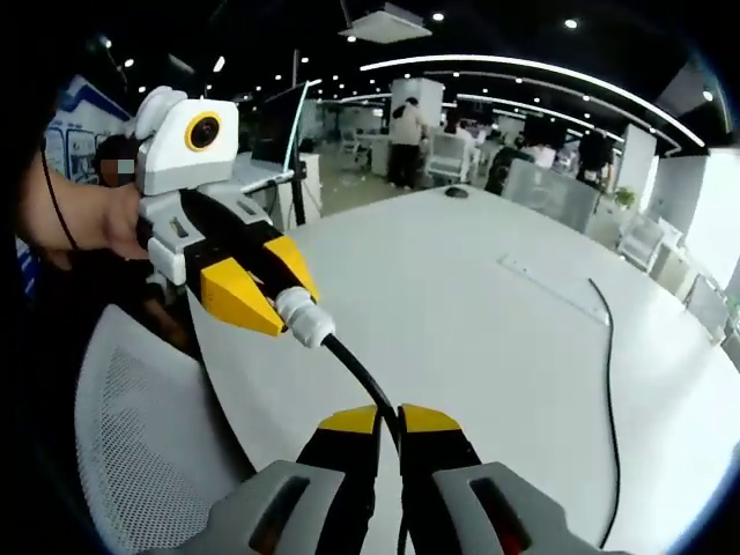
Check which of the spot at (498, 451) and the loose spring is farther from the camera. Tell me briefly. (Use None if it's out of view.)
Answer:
None
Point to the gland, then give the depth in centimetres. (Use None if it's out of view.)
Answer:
(303, 318), 10.8 centimetres
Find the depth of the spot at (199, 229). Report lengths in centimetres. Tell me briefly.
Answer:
Depth: 12.5 centimetres.
